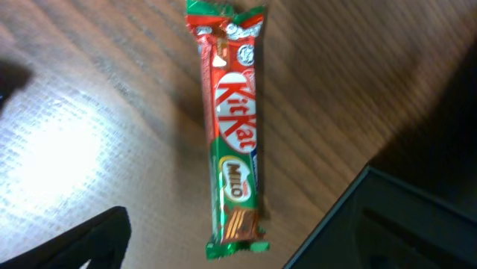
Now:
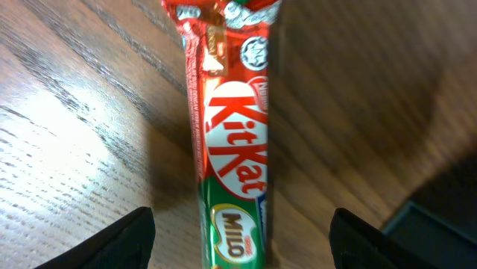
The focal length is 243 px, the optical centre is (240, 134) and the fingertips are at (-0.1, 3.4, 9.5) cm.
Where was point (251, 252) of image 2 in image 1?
[247, 193]
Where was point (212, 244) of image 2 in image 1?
[221, 187]
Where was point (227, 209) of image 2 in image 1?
[230, 160]
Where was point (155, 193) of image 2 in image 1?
[176, 155]
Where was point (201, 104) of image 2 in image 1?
[212, 88]
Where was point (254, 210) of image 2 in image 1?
[248, 161]
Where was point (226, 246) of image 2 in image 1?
[229, 188]
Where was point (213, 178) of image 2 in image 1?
[220, 138]
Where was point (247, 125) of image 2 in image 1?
[242, 101]
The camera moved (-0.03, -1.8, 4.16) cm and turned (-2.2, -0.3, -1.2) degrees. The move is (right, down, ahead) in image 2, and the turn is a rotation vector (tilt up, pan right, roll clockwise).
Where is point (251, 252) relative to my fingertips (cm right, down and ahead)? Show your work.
In image 1: (247, 193)
Lens distortion: small
Without the rotation = (247, 193) rotated by (2.2, 0.3, 1.2) degrees = (247, 183)
Parallax in y = 183 - 252 = -69 px
Pixels from centre = 183 - 134 = 49 px
Depth = (focal length * move down - pixels from centre * move ahead) / parallax = (243 * (-1.8) - 49 * 4.16) / (-69) = (-437.4 - 203.84) / (-69) = -641.24 / (-69) = 9.3 cm
Right of the camera = (x - centre x) * depth / focal length = (251 - 240) * 9.3 / 243 = 0.4 cm
Down from the camera = (y - centre y) * depth / focal length = (252 - 134) * 9.3 / 243 = 4.5 cm
Offset = (right, down, depth) - fingertips = (0.4, 4.5, 9.3) - (-0.1, 3.4, 9.5) = (0.5, 1.1, -0.2) cm
Would closing now pinch that exact spot? yes
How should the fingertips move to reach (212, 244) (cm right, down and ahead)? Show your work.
In image 1: (221, 187)
Lens distortion: small
Without the rotation = (221, 187) rotated by (2.2, 0.3, 1.2) degrees = (221, 177)
Parallax in y = 177 - 244 = -67 px
Pixels from centre = 177 - 134 = 43 px
Depth = (focal length * move down - pixels from centre * move ahead) / parallax = (243 * (-1.8) - 43 * 4.16) / (-67) = (-437.4 - 178.88) / (-67) = -616.28 / (-67) = 9.2 cm
Right of the camera = (x - centre x) * depth / focal length = (212 - 240) * 9.2 / 243 = -1.1 cm
Down from the camera = (y - centre y) * depth / focal length = (244 - 134) * 9.2 / 243 = 4.2 cm
Offset = (right, down, depth) - fingertips = (-1.1, 4.2, 9.2) - (-0.1, 3.4, 9.5) = (-1.0, 0.8, -0.3) cm
Would closing now pinch that exact spot? yes
